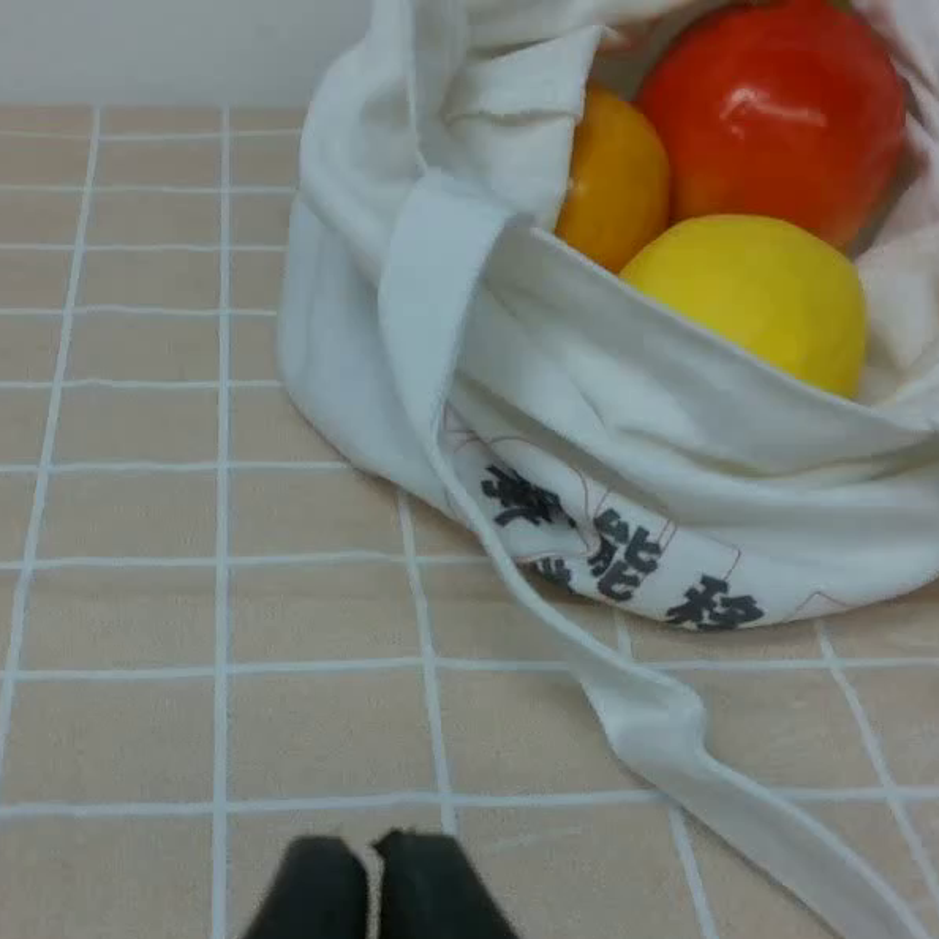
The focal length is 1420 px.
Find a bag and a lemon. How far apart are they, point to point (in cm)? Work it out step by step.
Bag: pixel (723, 500), depth ≈ 30.1 cm
Lemon: pixel (743, 274), depth ≈ 33.2 cm
Difference across the image ≈ 5.6 cm
Depth difference = 33.2 − 30.1 = 3.1 cm
Straight-line distance = √(difference across the image² + depth difference²) = √(5.6² + 3.1²) = 6.4 cm
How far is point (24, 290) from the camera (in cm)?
43.4
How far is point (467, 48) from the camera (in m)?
0.347
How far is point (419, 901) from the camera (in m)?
0.101
